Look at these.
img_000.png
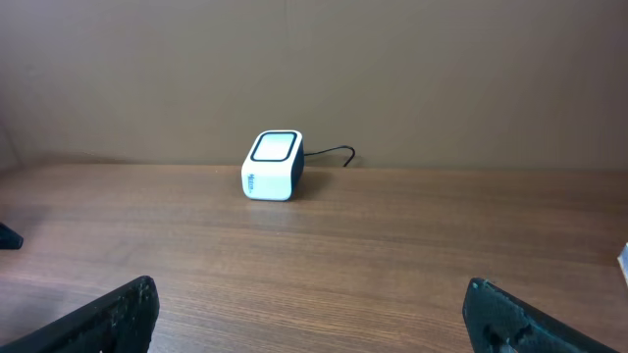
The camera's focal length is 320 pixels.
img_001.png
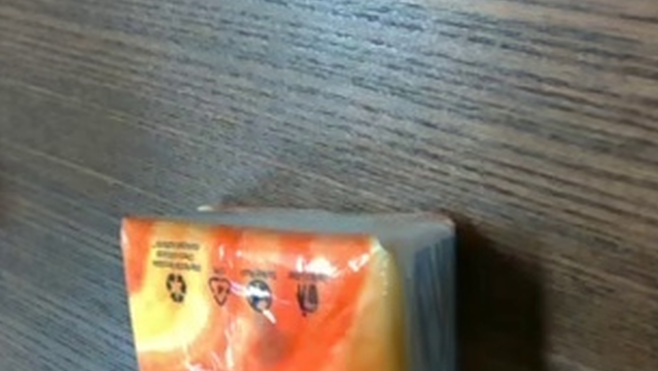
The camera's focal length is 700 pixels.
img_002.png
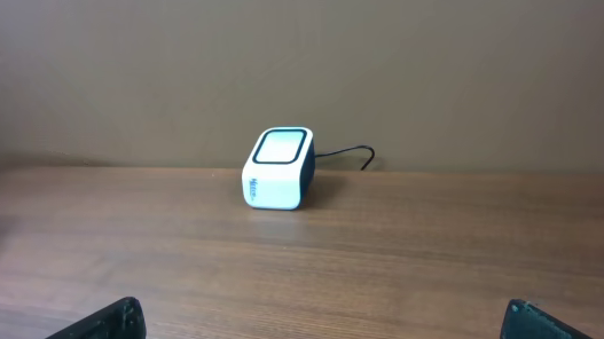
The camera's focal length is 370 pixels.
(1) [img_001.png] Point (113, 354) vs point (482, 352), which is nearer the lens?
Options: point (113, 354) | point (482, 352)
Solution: point (482, 352)
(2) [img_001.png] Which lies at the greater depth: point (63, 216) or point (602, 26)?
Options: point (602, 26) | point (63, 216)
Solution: point (63, 216)
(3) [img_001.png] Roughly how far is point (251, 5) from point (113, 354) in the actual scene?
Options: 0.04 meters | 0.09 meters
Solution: 0.09 meters
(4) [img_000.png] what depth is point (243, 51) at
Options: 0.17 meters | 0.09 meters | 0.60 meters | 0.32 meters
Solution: 0.60 meters
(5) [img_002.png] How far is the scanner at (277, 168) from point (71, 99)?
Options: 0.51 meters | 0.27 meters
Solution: 0.51 meters
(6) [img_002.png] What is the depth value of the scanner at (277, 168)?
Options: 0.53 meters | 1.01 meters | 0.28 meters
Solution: 0.53 meters
